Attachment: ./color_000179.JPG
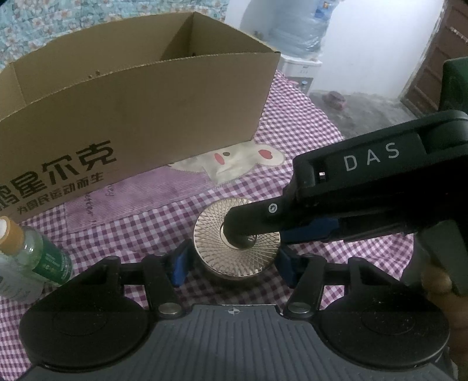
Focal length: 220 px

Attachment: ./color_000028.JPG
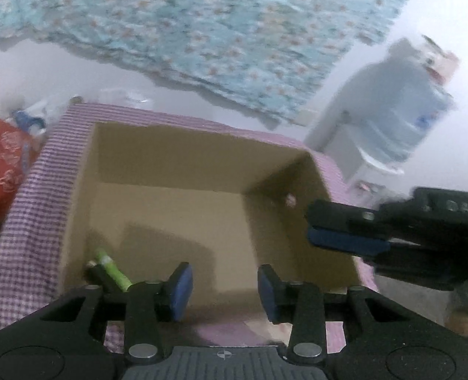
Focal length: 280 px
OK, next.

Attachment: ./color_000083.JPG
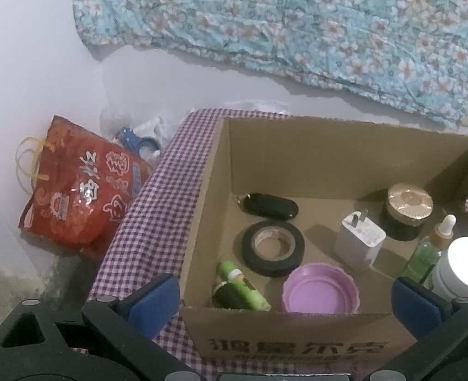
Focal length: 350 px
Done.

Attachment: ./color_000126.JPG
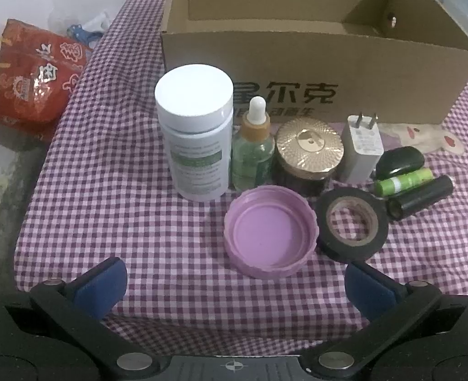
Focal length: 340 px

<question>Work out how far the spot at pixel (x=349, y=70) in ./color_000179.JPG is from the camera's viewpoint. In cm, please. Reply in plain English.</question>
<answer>In camera coordinates, the spot at pixel (x=349, y=70) in ./color_000179.JPG has a depth of 130.6 cm.</answer>
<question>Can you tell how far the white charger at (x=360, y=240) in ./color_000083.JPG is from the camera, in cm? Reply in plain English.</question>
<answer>Seen from the camera, the white charger at (x=360, y=240) in ./color_000083.JPG lies at a depth of 31.3 cm.</answer>
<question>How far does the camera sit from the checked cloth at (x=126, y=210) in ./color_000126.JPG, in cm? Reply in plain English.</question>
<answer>Relative to the camera, the checked cloth at (x=126, y=210) in ./color_000126.JPG sits at a depth of 27.8 cm.</answer>
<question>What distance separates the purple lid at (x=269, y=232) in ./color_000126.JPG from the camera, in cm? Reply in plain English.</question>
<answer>The camera's distance to the purple lid at (x=269, y=232) in ./color_000126.JPG comes out to 26.8 cm.</answer>
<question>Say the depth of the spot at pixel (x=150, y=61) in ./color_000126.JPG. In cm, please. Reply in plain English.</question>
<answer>Relative to the camera, the spot at pixel (x=150, y=61) in ./color_000126.JPG sits at a depth of 38.2 cm.</answer>
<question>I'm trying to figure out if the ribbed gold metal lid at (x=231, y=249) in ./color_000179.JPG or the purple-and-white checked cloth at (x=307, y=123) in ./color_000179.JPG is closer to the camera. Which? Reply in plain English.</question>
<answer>In the depth comparison of the ribbed gold metal lid at (x=231, y=249) in ./color_000179.JPG and the purple-and-white checked cloth at (x=307, y=123) in ./color_000179.JPG, the closer one is the ribbed gold metal lid.</answer>
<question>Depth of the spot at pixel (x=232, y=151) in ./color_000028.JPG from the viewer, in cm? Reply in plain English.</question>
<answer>The distance from the camera to the spot at pixel (x=232, y=151) in ./color_000028.JPG is 37.9 cm.</answer>
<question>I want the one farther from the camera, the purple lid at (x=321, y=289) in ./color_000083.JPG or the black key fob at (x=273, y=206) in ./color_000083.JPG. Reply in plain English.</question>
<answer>For the purple lid at (x=321, y=289) in ./color_000083.JPG versus the black key fob at (x=273, y=206) in ./color_000083.JPG, the deeper object is the black key fob.</answer>
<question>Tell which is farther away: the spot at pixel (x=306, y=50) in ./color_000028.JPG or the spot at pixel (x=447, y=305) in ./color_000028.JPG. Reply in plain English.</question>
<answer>Ranking the spot at pixel (x=306, y=50) in ./color_000028.JPG and the spot at pixel (x=447, y=305) in ./color_000028.JPG by depth, the farther comes out as the spot at pixel (x=447, y=305) in ./color_000028.JPG.</answer>
